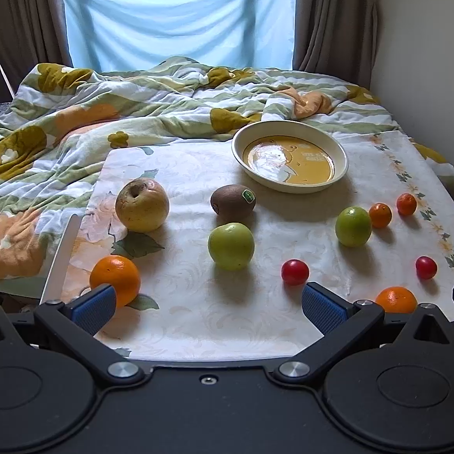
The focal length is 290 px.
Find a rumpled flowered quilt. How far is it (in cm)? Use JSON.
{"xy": [72, 127], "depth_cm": 90.9}
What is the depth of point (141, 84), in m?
1.000
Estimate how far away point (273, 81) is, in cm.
113.6
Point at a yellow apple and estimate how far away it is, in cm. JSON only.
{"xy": [142, 210], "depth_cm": 34.9}
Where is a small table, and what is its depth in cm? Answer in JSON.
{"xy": [192, 314], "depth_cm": 30.8}
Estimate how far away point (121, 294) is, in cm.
29.4
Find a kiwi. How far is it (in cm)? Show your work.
Location: (233, 203)
Opposite edges: (211, 206), (256, 201)
Size in the image = sqrt((256 - 211)**2 + (206 - 201)**2) = 45 px
Actual size ~ 6.0 cm
Depth = focal length * actual size / size in the image = 290 * 6.0 / 45 = 38.7 cm
